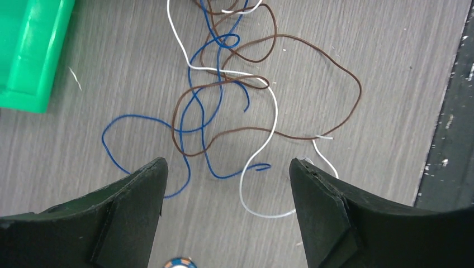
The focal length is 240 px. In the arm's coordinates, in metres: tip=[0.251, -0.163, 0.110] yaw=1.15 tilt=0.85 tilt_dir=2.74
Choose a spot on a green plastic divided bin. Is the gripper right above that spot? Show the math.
Green plastic divided bin: pixel (33, 19)
Going straight down, the gripper lands at: (235, 150)
Offset right in the picture ≈ -0.168 m
Offset up in the picture ≈ 0.114 m
Picture right, in the arm's axes = (cos(yaw), sin(yaw)) = (cos(1.15), sin(1.15)) = (0.408, 0.913)
Picture up, in the arm's axes = (-sin(yaw), cos(yaw)) = (-0.913, 0.408)
Move = offset right * picture right + offset up * picture up = -0.168 * (0.408, 0.913) + 0.114 * (-0.913, 0.408) = (-0.173, -0.107) m
Target = tip + move = (0.251, -0.163) + (-0.173, -0.107) = (0.078, -0.270) m
Length of the move = sqrt((-0.173)^2 + (-0.107)^2) = 0.203 m
Lined up (within 0.02 m)? 0.203 >= 0.02, so no
